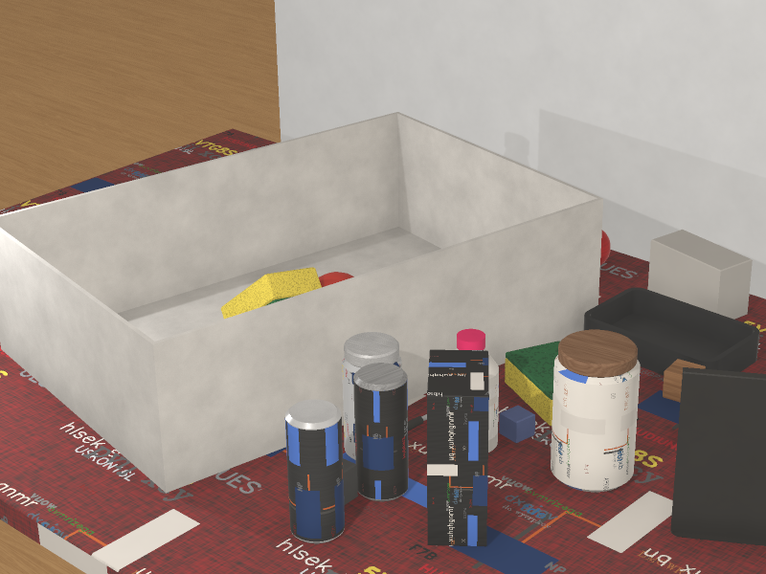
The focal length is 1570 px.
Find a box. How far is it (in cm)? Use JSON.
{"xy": [458, 448], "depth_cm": 145.6}
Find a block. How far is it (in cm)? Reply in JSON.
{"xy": [517, 424], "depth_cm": 166.1}
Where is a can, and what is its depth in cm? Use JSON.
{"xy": [315, 471], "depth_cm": 147.1}
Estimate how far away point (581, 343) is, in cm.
156.0
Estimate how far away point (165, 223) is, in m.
1.961
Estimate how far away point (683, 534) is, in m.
1.507
